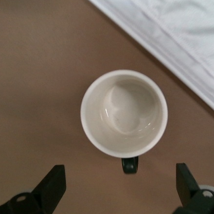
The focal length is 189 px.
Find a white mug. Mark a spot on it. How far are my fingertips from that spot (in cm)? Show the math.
Where the fingertips would meet: at (121, 166), depth ≈ 16.4 cm
White mug: at (124, 113), depth ≈ 27.5 cm
Ahead = object depth − fingertip depth = 27.5 − 16.4 = 11.1 cm
Right of the fingertips ≈ -0.3 cm
Down from the fingertips ≈ -3.8 cm
Straight-line distance = √(ahead² + right² + down²) = √(11.1² + (-0.3)² + (-3.8)²) = 11.7 cm
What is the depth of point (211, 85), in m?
0.269
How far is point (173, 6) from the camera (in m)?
0.278
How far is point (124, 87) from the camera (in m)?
0.273
